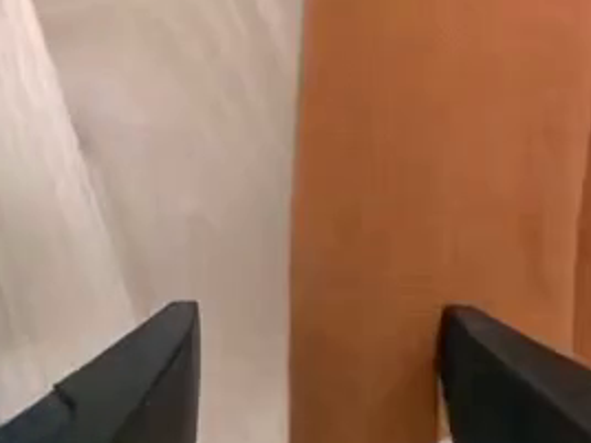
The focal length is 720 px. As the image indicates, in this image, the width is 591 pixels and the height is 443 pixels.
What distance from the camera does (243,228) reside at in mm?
163

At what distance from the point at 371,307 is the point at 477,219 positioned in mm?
23

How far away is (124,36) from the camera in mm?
164

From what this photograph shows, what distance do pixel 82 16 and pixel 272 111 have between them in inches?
2.00

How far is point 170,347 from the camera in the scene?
86 mm

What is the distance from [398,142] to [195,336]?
4.6 cm

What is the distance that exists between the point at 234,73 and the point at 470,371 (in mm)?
91

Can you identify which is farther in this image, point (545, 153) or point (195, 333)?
point (545, 153)

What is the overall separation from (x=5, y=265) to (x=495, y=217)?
116 mm

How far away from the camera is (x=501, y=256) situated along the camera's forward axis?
12.0cm

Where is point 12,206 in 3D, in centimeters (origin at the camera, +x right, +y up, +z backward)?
(-6.9, 0.4, -17.1)

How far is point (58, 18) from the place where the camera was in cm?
16.6

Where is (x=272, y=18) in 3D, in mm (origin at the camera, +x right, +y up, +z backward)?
(-5, 45, -158)

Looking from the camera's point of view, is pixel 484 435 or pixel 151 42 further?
pixel 151 42

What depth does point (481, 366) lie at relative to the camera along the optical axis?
0.092 metres

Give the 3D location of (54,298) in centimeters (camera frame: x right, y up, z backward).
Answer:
(-5.8, -1.8, -17.1)

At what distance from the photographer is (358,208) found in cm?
11.6

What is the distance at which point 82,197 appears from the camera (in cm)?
16.8

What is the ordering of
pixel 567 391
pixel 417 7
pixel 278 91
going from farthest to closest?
pixel 278 91, pixel 417 7, pixel 567 391

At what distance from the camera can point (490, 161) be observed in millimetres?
119

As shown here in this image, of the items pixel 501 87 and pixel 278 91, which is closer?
pixel 501 87

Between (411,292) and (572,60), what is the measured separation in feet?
0.157

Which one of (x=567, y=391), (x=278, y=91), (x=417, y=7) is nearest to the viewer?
(x=567, y=391)
